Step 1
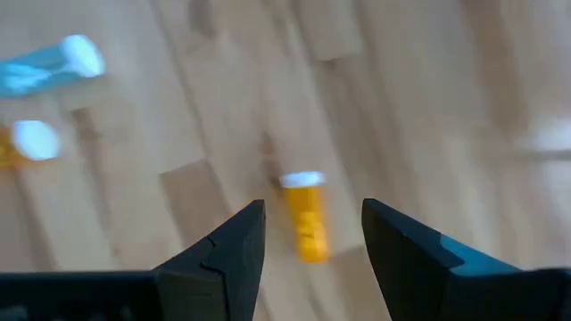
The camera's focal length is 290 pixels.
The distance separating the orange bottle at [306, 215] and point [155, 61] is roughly 0.16m.
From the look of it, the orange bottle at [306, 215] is 0.21m from the camera.
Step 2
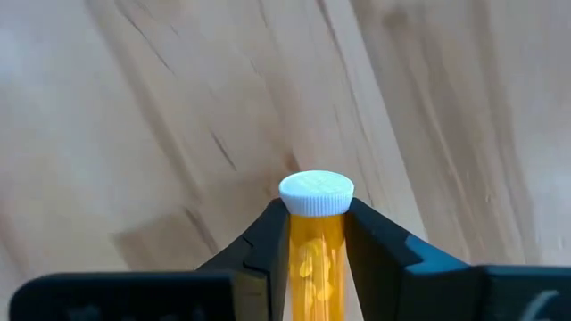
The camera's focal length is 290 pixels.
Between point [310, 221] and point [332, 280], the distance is 0.02m.
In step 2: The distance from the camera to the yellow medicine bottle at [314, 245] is 0.09m.
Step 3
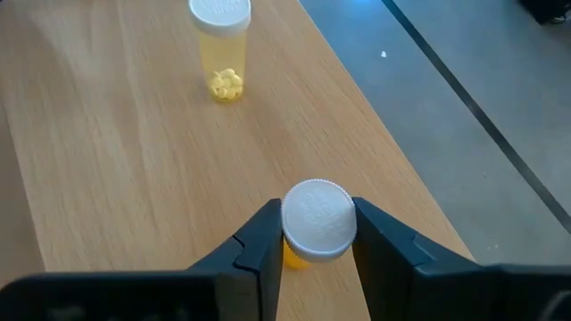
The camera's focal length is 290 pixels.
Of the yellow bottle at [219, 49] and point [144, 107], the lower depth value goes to the yellow bottle at [219, 49].
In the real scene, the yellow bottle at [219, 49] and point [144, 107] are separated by 0.06m, point to point.
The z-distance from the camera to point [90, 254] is 0.13m.
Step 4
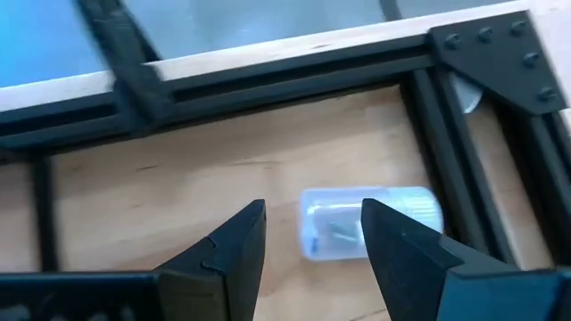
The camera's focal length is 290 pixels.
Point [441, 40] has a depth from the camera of 0.16m.
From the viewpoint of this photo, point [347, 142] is 0.17m away.
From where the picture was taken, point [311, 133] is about 0.17m away.
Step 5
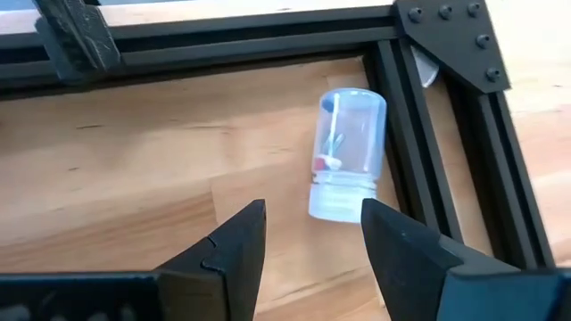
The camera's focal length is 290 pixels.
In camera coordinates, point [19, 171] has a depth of 0.13m.
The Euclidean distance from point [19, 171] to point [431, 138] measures 0.21m.
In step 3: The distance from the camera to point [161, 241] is 0.14m.
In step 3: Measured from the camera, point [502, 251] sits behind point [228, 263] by 1.18m.
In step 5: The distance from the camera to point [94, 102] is 0.14m.
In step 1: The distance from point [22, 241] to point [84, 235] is 0.04m.
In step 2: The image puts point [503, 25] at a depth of 0.13m.
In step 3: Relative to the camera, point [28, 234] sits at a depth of 0.14m.
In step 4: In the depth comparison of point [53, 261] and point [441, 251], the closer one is point [441, 251].
